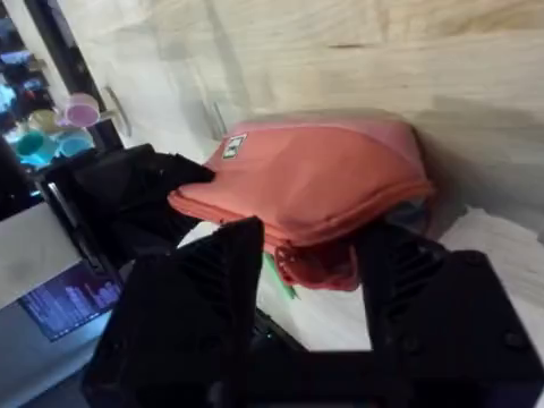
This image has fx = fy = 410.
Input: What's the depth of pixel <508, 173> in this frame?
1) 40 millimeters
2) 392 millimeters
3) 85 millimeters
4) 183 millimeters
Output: 4
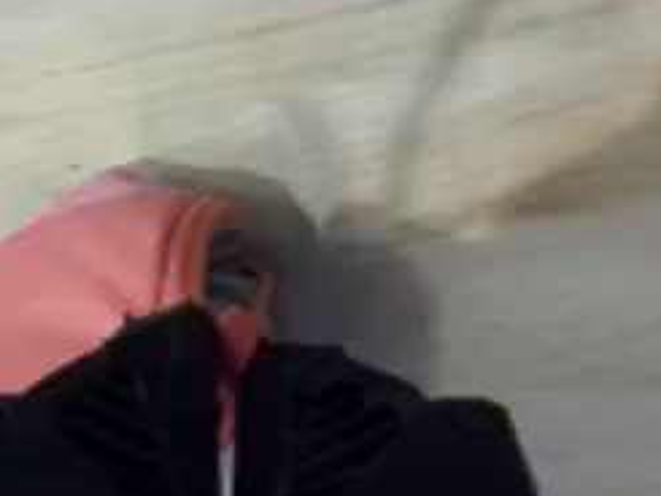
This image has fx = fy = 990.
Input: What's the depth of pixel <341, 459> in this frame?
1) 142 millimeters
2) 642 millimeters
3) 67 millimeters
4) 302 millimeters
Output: 1
